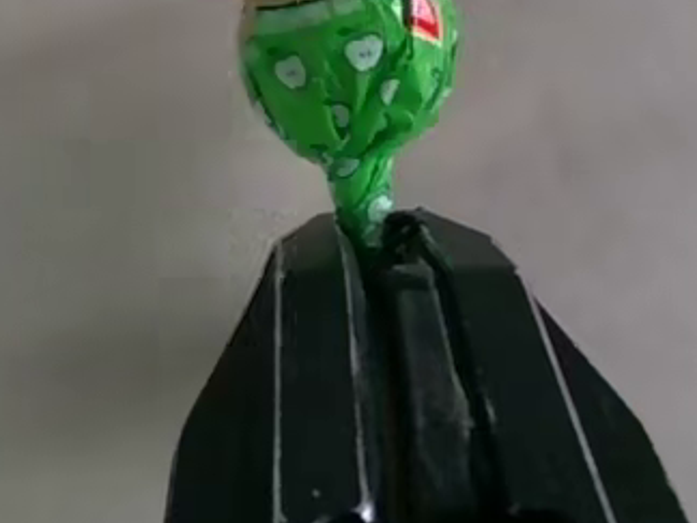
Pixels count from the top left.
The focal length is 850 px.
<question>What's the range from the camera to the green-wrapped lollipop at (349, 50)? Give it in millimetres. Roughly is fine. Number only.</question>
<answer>85</answer>
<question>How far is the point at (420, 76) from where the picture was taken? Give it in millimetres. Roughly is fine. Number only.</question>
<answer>87</answer>
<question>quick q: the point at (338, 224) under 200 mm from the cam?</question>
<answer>yes</answer>
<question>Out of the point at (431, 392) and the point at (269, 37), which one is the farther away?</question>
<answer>point at (269, 37)</answer>
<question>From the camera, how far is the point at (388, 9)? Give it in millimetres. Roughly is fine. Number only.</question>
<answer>85</answer>
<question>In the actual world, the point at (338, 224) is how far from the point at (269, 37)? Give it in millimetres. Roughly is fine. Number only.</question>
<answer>22</answer>
